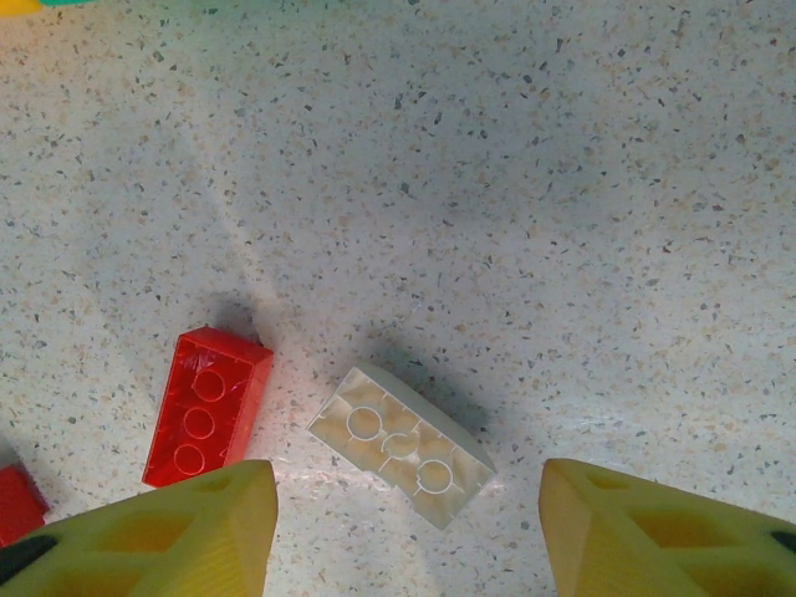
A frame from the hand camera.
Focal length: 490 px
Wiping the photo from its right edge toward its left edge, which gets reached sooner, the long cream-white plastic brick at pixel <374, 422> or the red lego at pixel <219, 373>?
the long cream-white plastic brick
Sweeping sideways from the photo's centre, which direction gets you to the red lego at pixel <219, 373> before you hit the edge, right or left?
left
